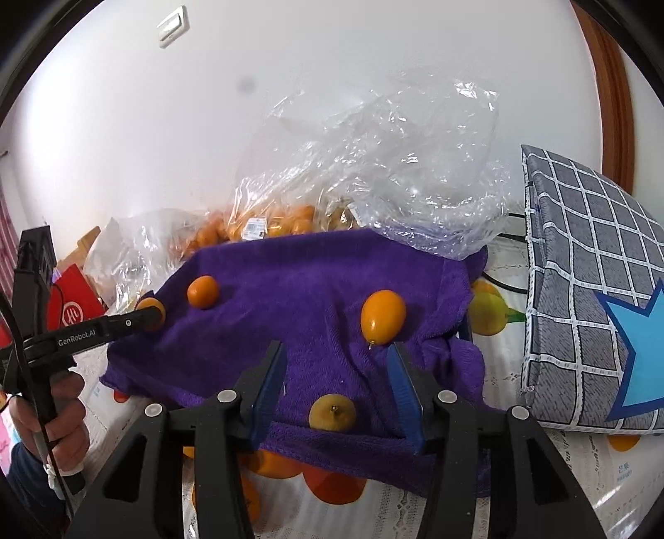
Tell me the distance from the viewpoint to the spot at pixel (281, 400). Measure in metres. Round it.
0.16 metres
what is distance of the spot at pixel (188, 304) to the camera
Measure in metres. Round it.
0.28 metres
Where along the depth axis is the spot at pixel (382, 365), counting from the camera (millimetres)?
164 millimetres
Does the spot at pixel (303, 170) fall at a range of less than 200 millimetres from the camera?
No
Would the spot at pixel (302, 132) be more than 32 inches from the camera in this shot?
No
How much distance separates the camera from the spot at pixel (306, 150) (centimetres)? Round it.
35 centimetres
